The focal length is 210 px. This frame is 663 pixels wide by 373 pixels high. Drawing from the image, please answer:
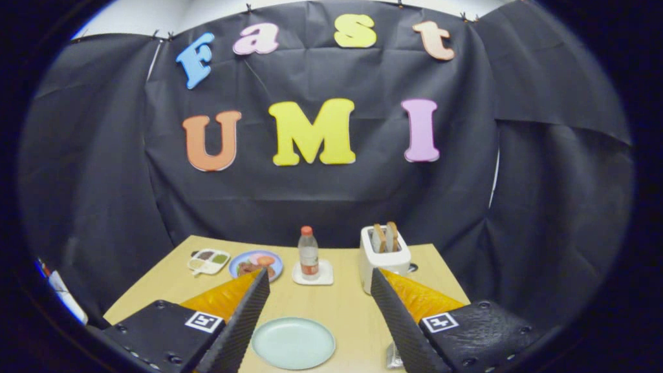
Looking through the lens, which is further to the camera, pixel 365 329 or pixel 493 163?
pixel 493 163

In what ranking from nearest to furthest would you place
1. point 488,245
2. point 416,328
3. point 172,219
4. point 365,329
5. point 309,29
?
point 416,328 → point 365,329 → point 309,29 → point 488,245 → point 172,219

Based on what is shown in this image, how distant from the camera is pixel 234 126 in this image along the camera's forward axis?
0.82 m

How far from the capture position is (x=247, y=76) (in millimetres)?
772

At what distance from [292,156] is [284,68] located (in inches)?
18.48

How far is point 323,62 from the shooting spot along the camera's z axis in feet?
2.48

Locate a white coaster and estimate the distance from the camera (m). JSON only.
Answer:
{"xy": [314, 277], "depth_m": 0.622}

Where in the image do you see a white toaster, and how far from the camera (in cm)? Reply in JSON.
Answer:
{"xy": [383, 260], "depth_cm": 49.9}

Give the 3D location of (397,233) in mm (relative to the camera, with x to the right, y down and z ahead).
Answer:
(194, 159, 579)

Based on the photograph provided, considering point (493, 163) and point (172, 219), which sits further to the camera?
point (172, 219)

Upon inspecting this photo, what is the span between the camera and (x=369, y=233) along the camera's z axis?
0.64m

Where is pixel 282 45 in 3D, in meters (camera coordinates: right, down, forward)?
(-0.223, -0.756, 0.734)

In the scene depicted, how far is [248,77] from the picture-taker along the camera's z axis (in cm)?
77.3

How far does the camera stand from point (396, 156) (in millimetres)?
828

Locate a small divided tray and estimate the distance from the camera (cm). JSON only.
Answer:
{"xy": [209, 261], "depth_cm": 64.0}

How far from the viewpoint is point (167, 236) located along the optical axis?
2.938 ft

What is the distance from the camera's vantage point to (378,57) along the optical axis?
0.74 metres

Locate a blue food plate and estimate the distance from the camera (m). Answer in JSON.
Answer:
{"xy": [257, 264], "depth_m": 0.665}

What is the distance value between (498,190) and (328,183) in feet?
2.69

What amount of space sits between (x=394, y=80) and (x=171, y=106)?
3.724 feet

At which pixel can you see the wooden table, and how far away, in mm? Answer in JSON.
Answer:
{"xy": [350, 320], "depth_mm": 443}

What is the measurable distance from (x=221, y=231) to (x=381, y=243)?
0.79m
